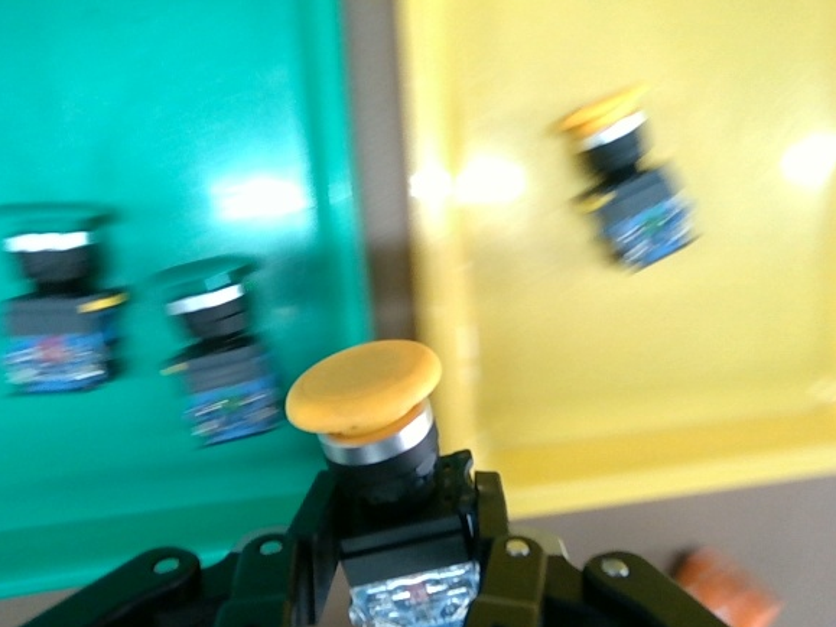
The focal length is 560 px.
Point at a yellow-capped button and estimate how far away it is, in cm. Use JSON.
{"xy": [368, 386], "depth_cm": 14.0}
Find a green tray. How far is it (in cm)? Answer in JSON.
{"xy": [166, 90], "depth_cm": 24.5}
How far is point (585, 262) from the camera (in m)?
0.284
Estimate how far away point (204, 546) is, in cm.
25.8
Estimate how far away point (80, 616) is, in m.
0.096
